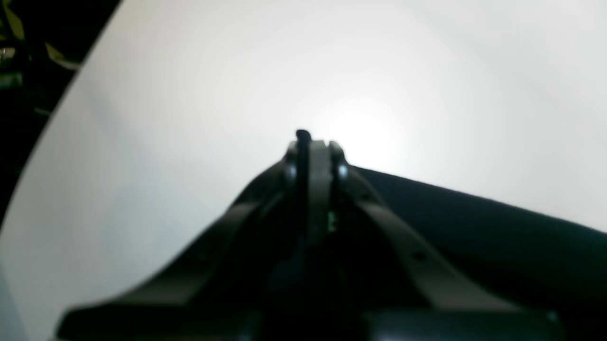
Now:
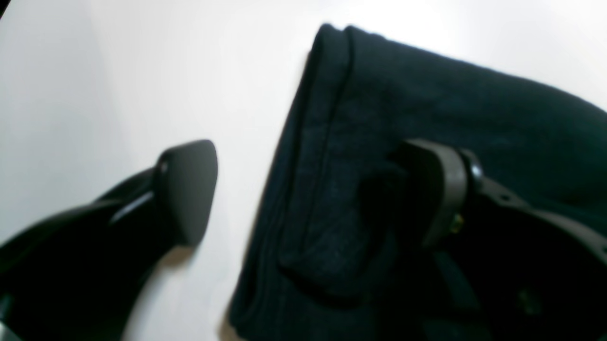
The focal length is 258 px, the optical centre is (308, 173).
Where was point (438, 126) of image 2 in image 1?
out of view
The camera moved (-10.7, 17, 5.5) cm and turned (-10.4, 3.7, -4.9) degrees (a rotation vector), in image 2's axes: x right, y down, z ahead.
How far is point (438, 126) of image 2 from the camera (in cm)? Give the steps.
Same point in image 1: out of view, so can't triangulate
Depth: about 10.7 cm
